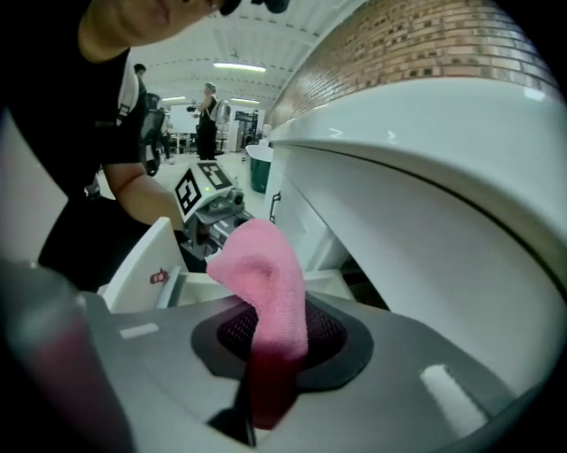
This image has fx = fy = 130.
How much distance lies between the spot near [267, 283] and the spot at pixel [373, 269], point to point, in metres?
approx. 0.094 meters
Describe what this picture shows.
A gripper camera looks out over a pink sock beside an open drawer in white furniture, with a person in black holding another device with black-and-white markers and more people in the large room behind.
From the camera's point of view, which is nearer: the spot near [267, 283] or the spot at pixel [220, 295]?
the spot near [267, 283]
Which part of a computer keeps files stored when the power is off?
The hard drive or SSD.
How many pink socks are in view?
There is one pink sock.
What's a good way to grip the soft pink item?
Pinch it firmly around the middle, since it is soft and won't be harmed by a gentle squeeze.
